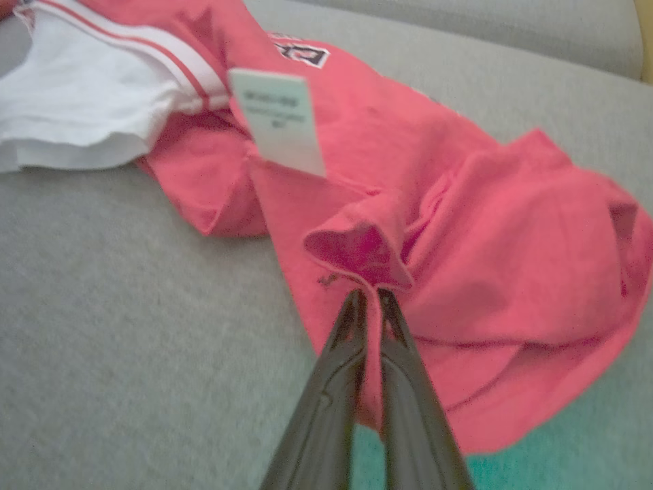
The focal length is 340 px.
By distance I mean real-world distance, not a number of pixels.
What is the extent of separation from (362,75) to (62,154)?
15.9 cm

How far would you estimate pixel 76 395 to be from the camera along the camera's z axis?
13.4 cm

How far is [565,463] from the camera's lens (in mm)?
99

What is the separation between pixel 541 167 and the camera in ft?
0.457

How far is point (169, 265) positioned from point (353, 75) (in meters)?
0.136

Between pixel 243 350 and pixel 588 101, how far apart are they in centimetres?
27.4

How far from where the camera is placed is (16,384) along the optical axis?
140 mm

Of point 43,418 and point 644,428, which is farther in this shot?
point 43,418

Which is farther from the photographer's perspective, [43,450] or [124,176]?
[124,176]

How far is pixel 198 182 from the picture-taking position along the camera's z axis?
0.554 feet

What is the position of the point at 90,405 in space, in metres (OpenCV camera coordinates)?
(-0.090, 0.061, 0.131)

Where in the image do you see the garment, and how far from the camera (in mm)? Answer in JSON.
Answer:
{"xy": [473, 225], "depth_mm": 121}

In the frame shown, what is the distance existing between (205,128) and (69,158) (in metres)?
0.070

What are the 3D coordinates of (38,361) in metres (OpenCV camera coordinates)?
(-0.117, 0.048, 0.143)

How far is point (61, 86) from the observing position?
20.0cm

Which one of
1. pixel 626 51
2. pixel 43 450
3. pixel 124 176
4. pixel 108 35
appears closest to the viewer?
pixel 43 450

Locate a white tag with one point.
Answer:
(279, 120)

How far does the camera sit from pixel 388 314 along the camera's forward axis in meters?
0.094

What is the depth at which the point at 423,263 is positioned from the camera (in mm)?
115
